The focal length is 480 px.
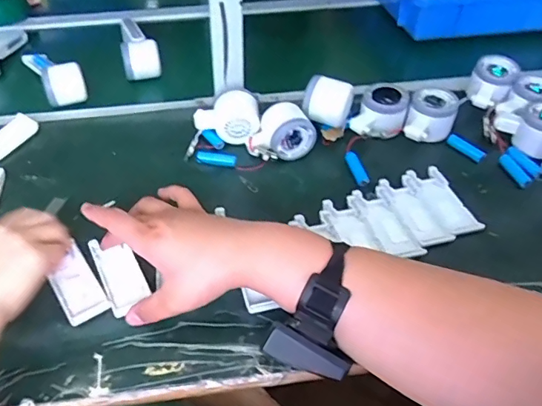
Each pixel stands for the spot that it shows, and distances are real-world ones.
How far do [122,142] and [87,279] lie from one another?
21.5 centimetres

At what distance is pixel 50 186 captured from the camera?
1.946ft

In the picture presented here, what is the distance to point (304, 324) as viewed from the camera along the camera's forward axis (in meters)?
0.404

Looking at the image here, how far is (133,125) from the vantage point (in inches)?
25.14

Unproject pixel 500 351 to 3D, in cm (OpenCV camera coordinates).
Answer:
(16.5, 10.7, 35.8)

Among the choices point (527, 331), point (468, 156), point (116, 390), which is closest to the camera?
point (527, 331)

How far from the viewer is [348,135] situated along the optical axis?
0.643 m

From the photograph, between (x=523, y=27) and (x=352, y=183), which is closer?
(x=352, y=183)

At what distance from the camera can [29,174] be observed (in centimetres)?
60.0

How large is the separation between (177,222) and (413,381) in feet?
0.767

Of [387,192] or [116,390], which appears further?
[387,192]

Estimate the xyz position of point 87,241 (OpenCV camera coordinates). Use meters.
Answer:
(-0.199, 0.042, 0.509)

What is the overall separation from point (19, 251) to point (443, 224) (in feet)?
1.400

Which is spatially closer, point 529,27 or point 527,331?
point 527,331

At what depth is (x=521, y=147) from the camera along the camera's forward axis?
2.057 ft

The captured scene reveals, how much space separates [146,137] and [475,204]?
41.3 cm

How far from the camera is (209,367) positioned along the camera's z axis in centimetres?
41.9

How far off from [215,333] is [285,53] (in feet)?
2.253

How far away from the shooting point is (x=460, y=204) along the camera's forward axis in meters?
0.564

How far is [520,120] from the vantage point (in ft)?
2.082

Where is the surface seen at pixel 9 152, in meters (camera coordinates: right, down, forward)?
(-0.345, -0.067, 0.614)

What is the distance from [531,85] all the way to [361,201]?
0.307m

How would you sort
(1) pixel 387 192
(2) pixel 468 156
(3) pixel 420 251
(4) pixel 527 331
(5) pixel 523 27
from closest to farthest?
(4) pixel 527 331, (3) pixel 420 251, (1) pixel 387 192, (2) pixel 468 156, (5) pixel 523 27
